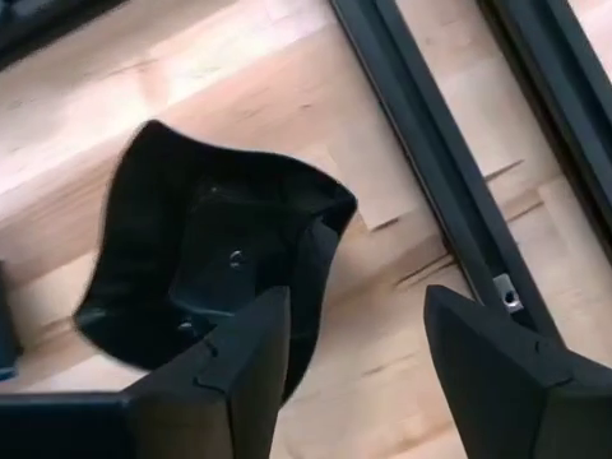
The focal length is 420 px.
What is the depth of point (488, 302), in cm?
15.7
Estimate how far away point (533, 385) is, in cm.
6.0
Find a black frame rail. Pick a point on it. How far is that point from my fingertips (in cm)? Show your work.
Where the fingertips would meet: at (364, 300), depth: about 10.9 cm
Black frame rail: at (478, 240), depth: about 16.3 cm
Forward = object depth - fingertip depth = 16.3 - 10.9 = 5.4 cm
Right of the fingertips: about 5.1 cm
Down from the fingertips: about -1.5 cm
Total distance = sqrt(forward^2 + right^2 + down^2) = sqrt(5.4^2 + 5.1^2 + (-1.5)^2) = 7.6 cm
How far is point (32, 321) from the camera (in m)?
0.192
